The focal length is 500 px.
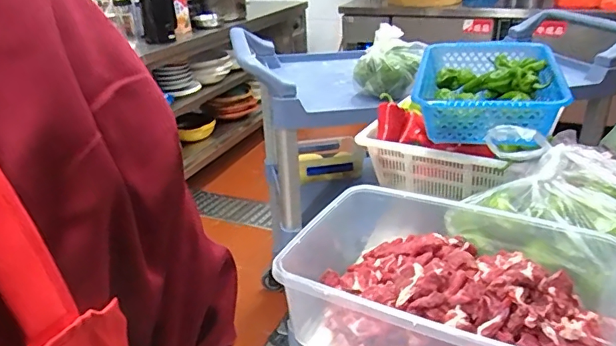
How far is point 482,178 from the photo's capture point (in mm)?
784

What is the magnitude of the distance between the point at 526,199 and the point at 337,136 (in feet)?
3.36

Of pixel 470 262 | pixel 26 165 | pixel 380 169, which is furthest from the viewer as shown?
pixel 380 169

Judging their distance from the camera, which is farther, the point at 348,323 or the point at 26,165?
the point at 348,323

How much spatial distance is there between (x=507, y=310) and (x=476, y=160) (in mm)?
316

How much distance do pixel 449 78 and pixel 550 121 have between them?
26.2cm

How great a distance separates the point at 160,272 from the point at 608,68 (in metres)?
1.34

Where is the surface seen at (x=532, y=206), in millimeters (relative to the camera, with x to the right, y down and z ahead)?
(277, 41, 610)

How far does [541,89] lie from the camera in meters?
0.78

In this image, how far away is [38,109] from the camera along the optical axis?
18.0cm

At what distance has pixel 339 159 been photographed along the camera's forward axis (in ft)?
5.15

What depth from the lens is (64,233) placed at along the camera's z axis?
177 millimetres

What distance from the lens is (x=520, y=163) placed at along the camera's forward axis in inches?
28.21

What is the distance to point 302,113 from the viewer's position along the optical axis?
3.504 feet

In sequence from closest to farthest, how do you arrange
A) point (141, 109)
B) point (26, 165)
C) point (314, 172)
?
point (26, 165) < point (141, 109) < point (314, 172)

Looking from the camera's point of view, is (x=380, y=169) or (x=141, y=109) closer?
(x=141, y=109)

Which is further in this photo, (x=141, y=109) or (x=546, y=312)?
(x=546, y=312)

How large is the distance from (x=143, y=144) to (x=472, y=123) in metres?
0.57

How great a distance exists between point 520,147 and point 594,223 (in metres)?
0.15

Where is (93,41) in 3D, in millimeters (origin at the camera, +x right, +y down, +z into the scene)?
(-93, -57, 222)

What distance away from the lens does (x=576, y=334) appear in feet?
1.59

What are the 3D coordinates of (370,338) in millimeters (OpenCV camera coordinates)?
(67, 176, 527)

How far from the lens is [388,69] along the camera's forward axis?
42.33 inches
